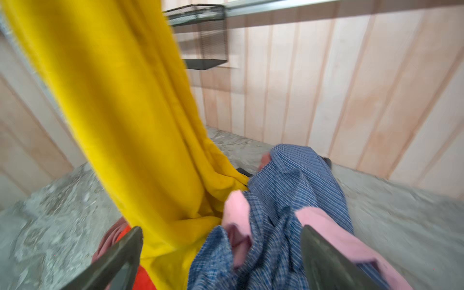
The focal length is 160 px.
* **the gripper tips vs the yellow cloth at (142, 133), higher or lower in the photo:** Lower
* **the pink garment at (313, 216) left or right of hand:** Right
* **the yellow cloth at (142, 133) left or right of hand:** Left
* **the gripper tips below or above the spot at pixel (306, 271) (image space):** Above
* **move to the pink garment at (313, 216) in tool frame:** Right: 141 mm, down: 116 mm and forward: 106 mm
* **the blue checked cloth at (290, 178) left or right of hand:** Right
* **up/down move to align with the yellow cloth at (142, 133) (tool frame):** Up: 25 mm
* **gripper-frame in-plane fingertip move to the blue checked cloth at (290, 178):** Right: 156 mm and down: 138 mm
